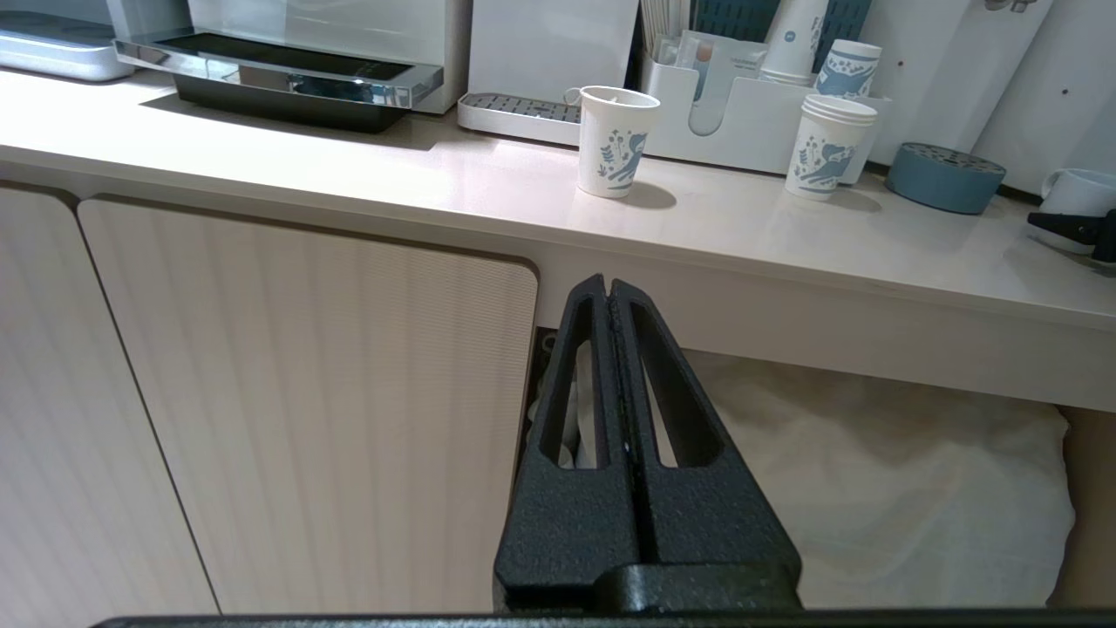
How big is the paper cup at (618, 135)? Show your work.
Actual span ≈ 10.5 cm
Edges: (617, 197), (619, 88)
Apparent span = √((619 - 617)² + (197 - 88)²) = 109 px
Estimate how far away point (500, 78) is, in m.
0.705
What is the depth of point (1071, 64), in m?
0.685
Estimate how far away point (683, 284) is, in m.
0.499
